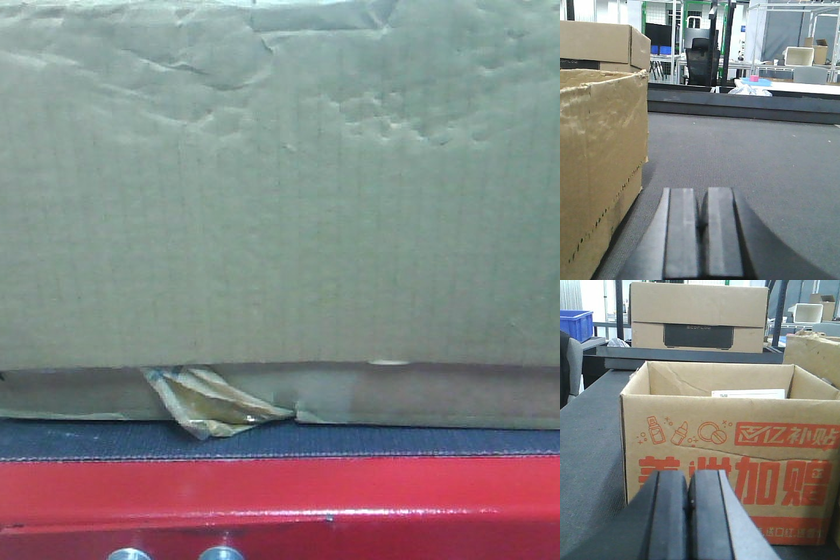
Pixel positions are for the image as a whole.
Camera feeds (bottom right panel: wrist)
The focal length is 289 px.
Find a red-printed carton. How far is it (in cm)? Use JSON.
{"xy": [736, 455], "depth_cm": 27.6}
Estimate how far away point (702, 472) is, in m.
0.10
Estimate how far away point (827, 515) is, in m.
0.29
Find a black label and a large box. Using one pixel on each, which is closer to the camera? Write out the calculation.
Black label: at (699, 337), depth ≈ 107.0 cm
Large box: at (835, 429), depth ≈ 26.7 cm
Comparison: 26.7 < 107.0
Answer: large box
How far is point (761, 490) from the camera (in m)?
0.29
